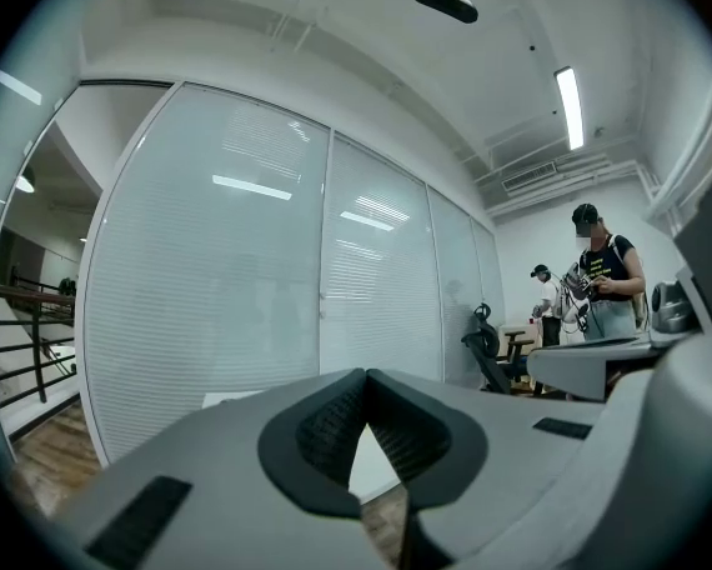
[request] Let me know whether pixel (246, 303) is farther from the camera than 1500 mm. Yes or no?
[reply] No
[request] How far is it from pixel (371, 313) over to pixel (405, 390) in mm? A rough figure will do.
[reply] 1009
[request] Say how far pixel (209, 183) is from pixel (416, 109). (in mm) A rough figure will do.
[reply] 2528
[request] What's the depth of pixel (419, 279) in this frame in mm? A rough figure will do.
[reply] 1373
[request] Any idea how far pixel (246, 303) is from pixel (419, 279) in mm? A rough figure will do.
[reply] 1136
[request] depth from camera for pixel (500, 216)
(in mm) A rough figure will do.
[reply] 2856
